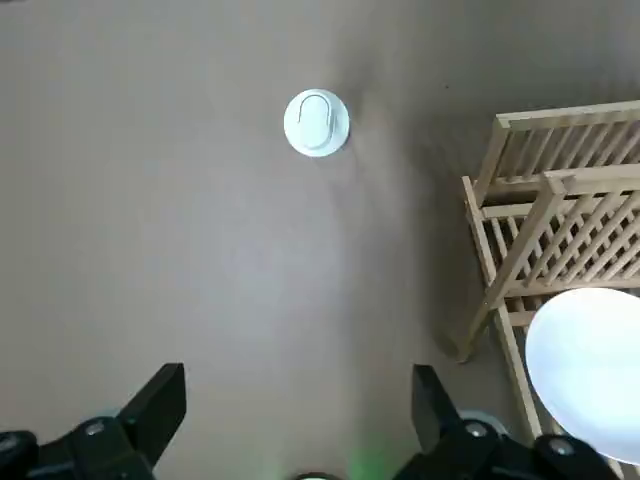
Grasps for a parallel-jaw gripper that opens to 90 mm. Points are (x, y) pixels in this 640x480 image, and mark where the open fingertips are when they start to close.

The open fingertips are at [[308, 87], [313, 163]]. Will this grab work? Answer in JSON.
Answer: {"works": true}

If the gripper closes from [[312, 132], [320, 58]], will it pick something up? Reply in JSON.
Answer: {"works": false, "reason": "finger_hits_object"}

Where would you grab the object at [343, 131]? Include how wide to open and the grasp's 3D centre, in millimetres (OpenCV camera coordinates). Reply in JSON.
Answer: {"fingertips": [[295, 78], [335, 169]], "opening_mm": 89, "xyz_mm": [-6, -111, 358]}

